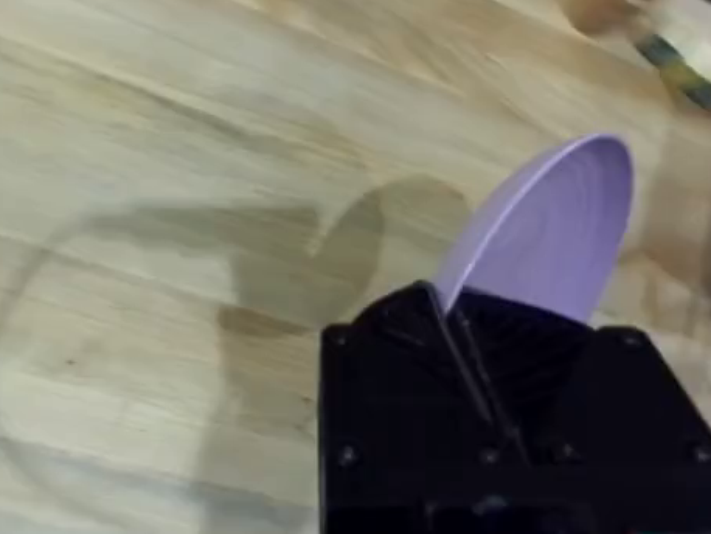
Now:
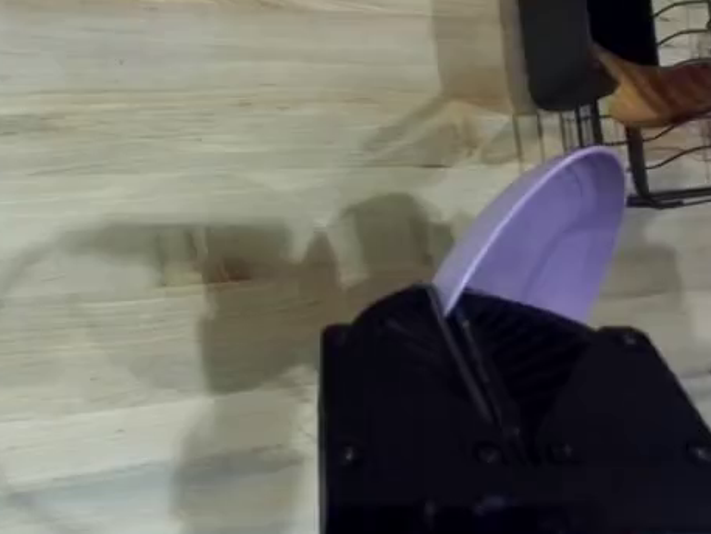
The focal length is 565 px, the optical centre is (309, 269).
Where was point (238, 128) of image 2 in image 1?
[444, 213]
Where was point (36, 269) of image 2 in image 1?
[228, 274]
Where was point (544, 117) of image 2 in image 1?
out of view
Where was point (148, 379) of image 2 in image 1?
[282, 411]
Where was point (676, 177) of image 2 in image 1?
out of view
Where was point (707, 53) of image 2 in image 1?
out of view
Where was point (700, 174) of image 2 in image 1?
out of view
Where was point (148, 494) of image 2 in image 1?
[241, 517]
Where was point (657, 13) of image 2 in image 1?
out of view
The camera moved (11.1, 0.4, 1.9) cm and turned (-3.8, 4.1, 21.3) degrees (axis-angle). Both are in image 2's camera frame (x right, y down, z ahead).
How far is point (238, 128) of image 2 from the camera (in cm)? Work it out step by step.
In image 1: (444, 213)
Lens distortion: small
With the camera's turn undone = (444, 213) rotated by (3.8, -4.1, -21.3) degrees = (368, 139)
Disparity in x = 368 - 238 = 130 px
Pixels from centre = 368 - 309 = 59 px
Depth = (focal length * move right - pixels from centre * move ahead) / disparity = (565 * 11.1 - 59 * 1.9) / 130 = (6271.5 - 112.1) / 130 = 6159.4 / 130 = 47.4 cm
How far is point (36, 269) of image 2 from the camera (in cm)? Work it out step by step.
In image 1: (228, 274)
Lens distortion: small
With the camera's turn undone = (228, 274) rotated by (3.8, -4.1, -21.3) degrees = (188, 274)
Disparity in x = 188 - 36 = 152 px
Pixels from centre = 188 - 309 = -121 px
Depth = (focal length * move right - pixels from centre * move ahead) / disparity = (565 * 11.1 - (-121) * 1.9) / 152 = (6271.5 - (-229.9)) / 152 = 6501.4 / 152 = 42.8 cm
